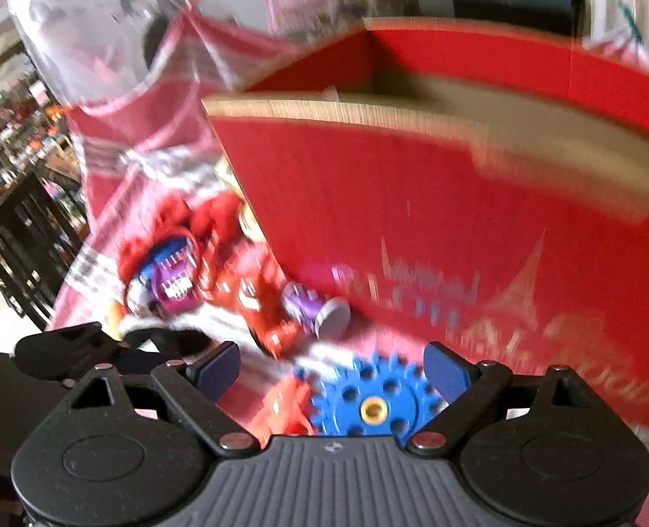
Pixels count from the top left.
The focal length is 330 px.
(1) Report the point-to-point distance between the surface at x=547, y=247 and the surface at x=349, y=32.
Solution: roughly 34.0 centimetres
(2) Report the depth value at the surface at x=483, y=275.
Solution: roughly 19.9 centimetres
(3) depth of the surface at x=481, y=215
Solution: roughly 16.2 centimetres
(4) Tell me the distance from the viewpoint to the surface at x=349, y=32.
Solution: roughly 32.7 centimetres
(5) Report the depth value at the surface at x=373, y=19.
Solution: roughly 58.3 centimetres
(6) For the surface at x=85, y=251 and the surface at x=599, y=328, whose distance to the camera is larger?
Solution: the surface at x=85, y=251
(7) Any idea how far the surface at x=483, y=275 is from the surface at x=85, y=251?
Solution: roughly 62.7 centimetres
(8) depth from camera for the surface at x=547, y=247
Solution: roughly 14.7 centimetres
